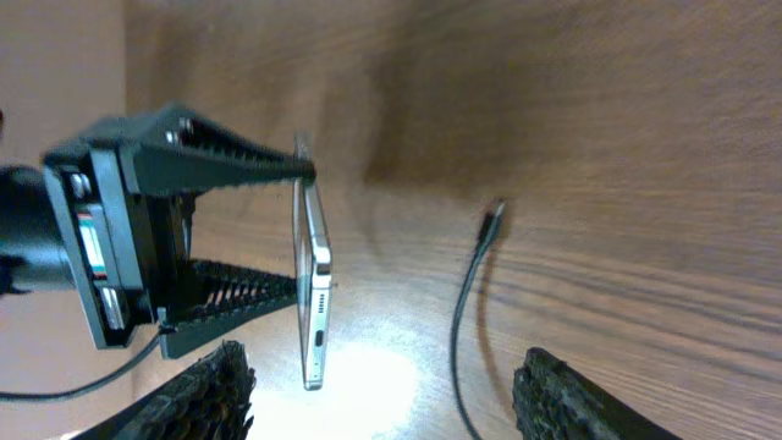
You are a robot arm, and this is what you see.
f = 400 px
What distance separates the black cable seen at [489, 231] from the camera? 9.1 in
